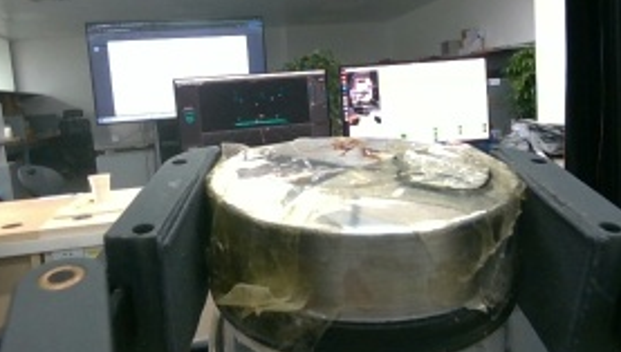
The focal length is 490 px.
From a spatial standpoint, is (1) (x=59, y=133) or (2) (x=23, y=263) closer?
(2) (x=23, y=263)

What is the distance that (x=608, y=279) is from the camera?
6.9cm

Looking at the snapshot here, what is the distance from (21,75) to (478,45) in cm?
527.8

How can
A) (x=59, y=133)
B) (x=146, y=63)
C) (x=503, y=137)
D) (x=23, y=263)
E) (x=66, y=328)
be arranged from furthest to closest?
1. (x=59, y=133)
2. (x=146, y=63)
3. (x=503, y=137)
4. (x=23, y=263)
5. (x=66, y=328)

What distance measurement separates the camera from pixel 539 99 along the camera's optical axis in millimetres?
2352

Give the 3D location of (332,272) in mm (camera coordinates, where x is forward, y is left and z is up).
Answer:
(67, -3, -13)

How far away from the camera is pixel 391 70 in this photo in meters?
2.024

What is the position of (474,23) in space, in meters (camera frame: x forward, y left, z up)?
(5.516, -1.902, 1.773)

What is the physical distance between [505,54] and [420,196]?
18.249 ft

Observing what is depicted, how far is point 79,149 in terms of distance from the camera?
549.1 centimetres

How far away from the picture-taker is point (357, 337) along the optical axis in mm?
68

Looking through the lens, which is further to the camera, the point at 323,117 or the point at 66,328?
the point at 323,117

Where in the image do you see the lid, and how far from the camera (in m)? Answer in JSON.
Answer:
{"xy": [362, 214], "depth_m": 0.070}

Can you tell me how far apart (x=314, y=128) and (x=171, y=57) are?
2.531m

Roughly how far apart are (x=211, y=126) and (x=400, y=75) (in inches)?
32.21

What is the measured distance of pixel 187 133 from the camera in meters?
2.033

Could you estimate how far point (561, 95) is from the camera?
214.8cm

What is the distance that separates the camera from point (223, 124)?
6.772 ft
